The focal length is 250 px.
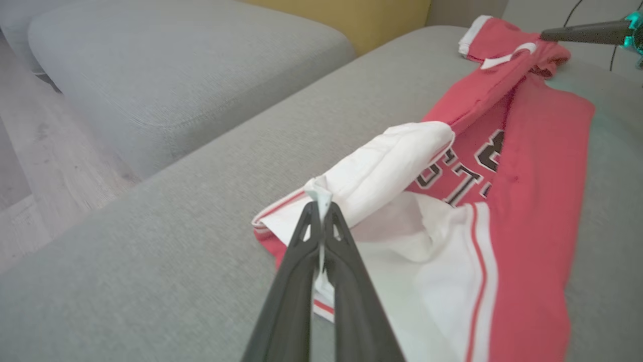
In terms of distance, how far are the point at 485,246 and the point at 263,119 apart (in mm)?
259

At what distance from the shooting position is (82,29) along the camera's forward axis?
560 mm

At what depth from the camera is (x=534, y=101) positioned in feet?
0.94

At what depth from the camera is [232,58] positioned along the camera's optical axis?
46.5cm

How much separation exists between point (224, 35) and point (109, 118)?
0.941ft

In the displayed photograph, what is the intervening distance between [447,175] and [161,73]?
1.580 feet

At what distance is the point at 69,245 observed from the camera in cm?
19.4

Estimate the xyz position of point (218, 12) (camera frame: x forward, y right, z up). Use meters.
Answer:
(0.617, -0.265, 0.465)

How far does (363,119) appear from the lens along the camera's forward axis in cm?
28.7

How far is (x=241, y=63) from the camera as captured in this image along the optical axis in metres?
0.46

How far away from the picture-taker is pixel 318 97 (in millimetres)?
327

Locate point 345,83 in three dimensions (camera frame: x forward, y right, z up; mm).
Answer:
(351, 35, 156)

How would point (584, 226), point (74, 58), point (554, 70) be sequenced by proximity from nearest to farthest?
point (584, 226) < point (554, 70) < point (74, 58)

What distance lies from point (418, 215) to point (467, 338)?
0.09m

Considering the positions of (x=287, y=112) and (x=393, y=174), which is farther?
(x=287, y=112)

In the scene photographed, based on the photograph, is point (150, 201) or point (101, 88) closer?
point (150, 201)

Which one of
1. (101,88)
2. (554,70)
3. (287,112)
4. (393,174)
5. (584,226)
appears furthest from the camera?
(101,88)

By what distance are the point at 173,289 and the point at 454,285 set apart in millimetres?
191

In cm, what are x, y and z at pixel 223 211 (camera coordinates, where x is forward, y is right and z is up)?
(20.7, -8.3, -1.7)

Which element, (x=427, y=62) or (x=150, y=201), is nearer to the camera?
(x=150, y=201)

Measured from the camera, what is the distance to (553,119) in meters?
0.27

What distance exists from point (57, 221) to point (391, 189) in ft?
3.12

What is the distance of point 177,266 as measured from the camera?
7.01 inches
